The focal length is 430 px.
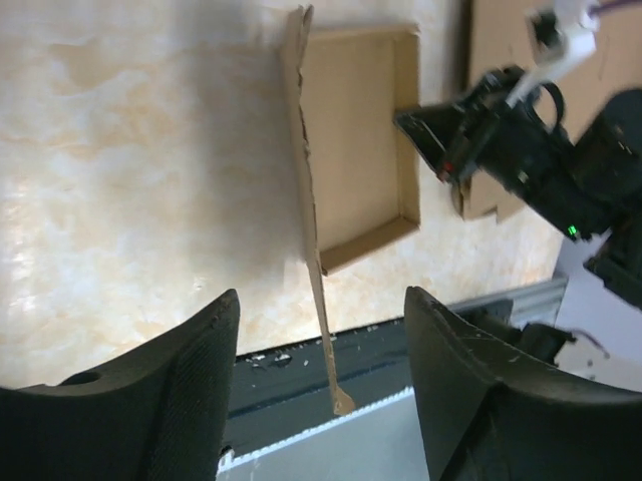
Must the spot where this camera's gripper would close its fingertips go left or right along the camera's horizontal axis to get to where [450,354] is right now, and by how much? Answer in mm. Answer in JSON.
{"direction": "right", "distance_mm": 26}

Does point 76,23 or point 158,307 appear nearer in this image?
point 76,23

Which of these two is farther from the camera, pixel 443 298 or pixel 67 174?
pixel 443 298

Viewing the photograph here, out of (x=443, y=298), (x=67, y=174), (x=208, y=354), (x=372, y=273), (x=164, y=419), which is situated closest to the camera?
(x=164, y=419)

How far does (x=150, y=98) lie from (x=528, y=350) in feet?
1.73

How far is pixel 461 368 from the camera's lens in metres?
0.08

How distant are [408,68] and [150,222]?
0.905 feet

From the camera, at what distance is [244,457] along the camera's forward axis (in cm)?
45.7

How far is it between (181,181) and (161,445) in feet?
0.93

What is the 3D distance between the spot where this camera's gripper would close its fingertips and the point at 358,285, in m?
0.35

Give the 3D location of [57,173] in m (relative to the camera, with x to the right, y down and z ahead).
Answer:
(-0.172, -0.044, 0.283)

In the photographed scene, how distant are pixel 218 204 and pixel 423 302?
0.26 m

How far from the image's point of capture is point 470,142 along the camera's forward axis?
35.6 centimetres

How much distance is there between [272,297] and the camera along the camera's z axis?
0.42m

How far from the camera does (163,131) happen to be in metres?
0.31

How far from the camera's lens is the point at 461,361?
0.281ft

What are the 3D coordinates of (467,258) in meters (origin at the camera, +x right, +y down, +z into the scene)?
(0.208, 0.025, 0.612)

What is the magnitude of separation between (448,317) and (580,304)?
87.5 centimetres

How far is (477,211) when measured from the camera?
0.56 metres

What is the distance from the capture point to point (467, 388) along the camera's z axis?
0.265 feet

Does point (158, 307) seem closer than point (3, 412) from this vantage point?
No

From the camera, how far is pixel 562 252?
839 mm

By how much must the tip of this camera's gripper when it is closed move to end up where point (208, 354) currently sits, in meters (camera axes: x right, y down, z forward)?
(-0.027, 0.007, -0.050)

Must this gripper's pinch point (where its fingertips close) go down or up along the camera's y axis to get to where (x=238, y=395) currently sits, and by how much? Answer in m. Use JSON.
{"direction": "down", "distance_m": 0.135}

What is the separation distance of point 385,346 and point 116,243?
35.7 cm

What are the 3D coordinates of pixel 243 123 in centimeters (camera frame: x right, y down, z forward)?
(-6.2, -9.4, 34.9)

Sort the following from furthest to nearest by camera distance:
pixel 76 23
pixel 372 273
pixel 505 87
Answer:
1. pixel 372 273
2. pixel 505 87
3. pixel 76 23
